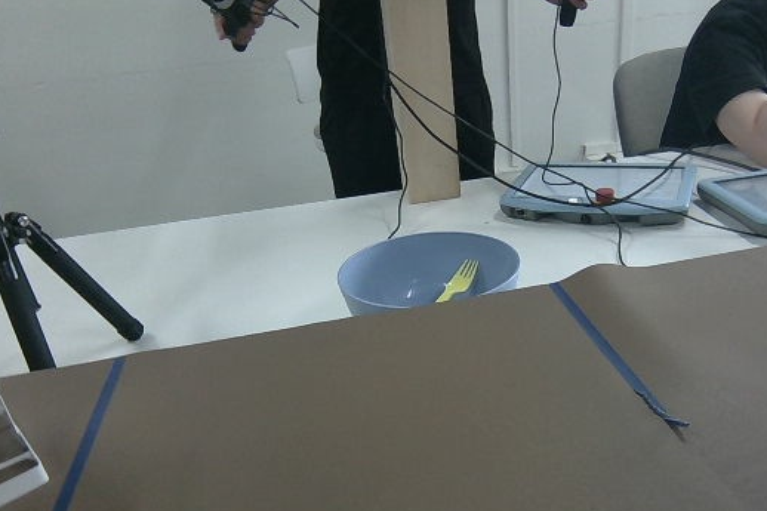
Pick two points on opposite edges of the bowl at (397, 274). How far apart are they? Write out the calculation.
Real size ≈ 19.4 cm
Edge pixels: (338, 284), (516, 252)
Size in the image = √((516 - 338)² + (284 - 252)²) = 181 px
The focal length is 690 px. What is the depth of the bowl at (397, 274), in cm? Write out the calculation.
Depth = focal length · real size / size in the image = 690 · 19.4 / 181 = 74.0 cm
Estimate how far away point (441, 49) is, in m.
1.095
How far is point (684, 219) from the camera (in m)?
1.039
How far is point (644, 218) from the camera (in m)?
1.015
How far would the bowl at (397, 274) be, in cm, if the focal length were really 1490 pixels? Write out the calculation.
Depth = focal length · real size / size in the image = 1490 · 19.4 / 181 = 159.7 cm
